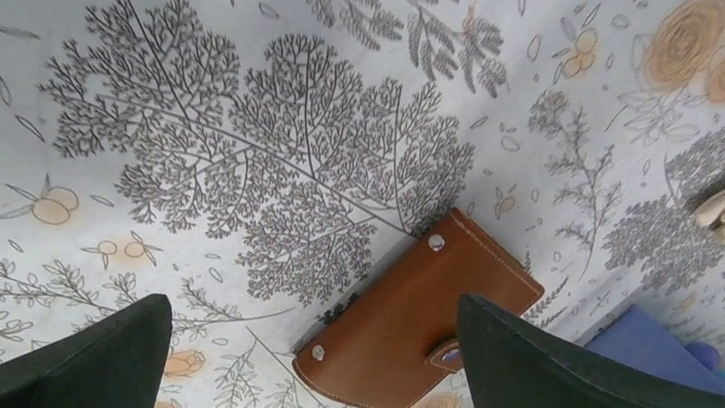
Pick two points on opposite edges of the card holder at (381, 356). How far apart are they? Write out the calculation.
Actual size ≈ 10.7 cm
Edges: (337, 400), (501, 248)
Size in the image = sqrt((501 - 337)^2 + (400 - 248)^2) = 224 px
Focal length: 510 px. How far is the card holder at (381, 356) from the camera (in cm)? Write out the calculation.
Depth = focal length * actual size / size in the image = 510 * 10.7 / 224 = 24.4 cm
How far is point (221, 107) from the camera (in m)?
0.159
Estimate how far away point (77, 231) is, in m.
0.169
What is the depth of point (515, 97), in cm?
19.2
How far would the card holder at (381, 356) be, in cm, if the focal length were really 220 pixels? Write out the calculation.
Depth = focal length * actual size / size in the image = 220 * 10.7 / 224 = 10.5 cm
